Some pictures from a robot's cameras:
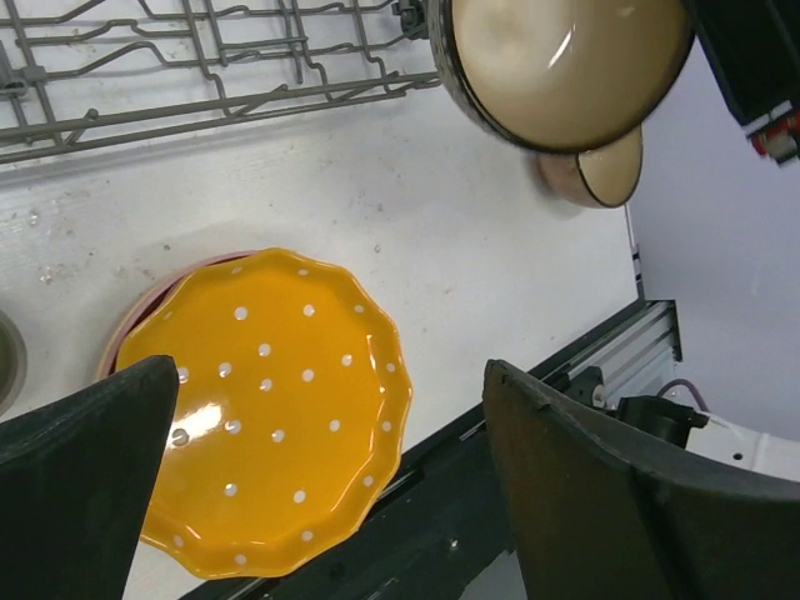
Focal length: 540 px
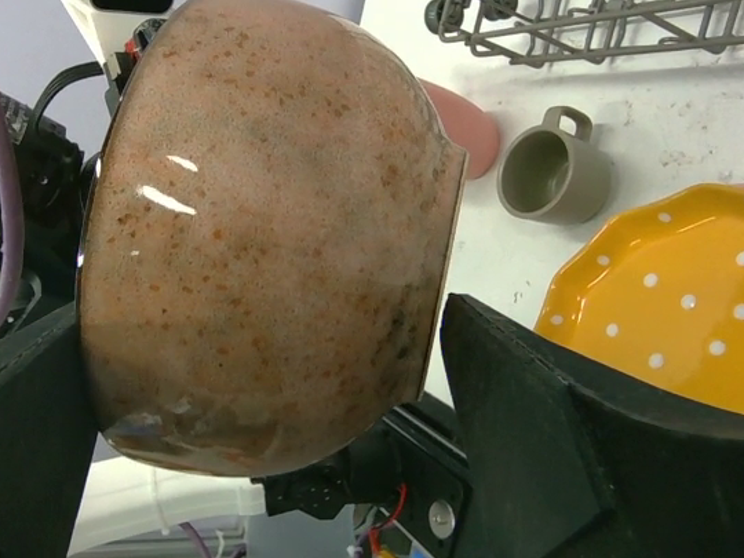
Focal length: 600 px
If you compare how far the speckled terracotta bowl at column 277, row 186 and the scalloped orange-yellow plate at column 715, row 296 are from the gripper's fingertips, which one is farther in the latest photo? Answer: The scalloped orange-yellow plate.
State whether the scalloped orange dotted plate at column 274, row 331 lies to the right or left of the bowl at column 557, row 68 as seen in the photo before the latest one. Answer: Left.
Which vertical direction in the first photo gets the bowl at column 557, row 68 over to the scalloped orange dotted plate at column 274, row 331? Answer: Down.
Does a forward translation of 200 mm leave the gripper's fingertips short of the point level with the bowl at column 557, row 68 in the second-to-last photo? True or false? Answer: False.
